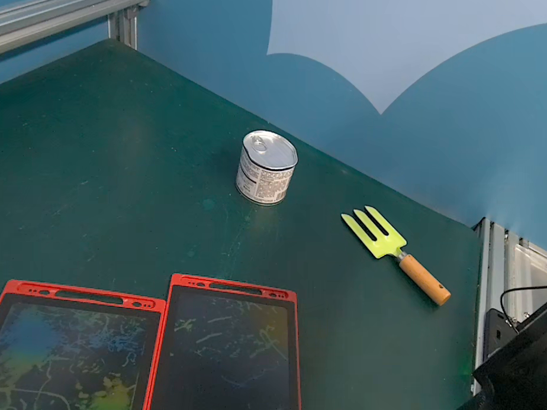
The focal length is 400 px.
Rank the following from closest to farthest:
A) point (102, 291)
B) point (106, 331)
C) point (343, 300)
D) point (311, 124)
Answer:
point (106, 331), point (102, 291), point (343, 300), point (311, 124)

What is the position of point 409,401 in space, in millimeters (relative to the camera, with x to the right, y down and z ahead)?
(150, 203, 400)

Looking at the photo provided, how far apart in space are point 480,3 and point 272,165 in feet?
1.118

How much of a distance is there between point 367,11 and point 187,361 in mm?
500

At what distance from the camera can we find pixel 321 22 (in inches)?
24.70

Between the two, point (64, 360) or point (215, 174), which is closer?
point (64, 360)

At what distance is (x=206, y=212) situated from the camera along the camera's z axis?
0.520 metres

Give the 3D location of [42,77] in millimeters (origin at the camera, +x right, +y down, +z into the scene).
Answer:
(-314, -158, 625)

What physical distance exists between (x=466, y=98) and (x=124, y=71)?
1.727 ft

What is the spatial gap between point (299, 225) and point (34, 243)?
299 mm

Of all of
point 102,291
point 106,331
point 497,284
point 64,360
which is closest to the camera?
point 64,360

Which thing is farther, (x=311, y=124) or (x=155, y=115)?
(x=311, y=124)

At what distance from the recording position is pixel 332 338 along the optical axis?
1.421ft

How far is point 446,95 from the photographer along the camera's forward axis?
60.1 centimetres

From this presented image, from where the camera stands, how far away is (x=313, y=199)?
589 millimetres

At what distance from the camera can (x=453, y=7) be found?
1.809 feet

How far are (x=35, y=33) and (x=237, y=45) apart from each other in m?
0.269

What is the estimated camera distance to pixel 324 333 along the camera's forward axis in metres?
0.435

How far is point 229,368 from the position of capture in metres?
0.383

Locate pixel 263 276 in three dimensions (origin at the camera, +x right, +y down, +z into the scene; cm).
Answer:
(-1.0, 8.3, 47.1)

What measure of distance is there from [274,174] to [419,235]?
24.8cm

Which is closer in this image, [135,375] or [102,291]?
[135,375]

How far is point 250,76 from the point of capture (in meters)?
0.709
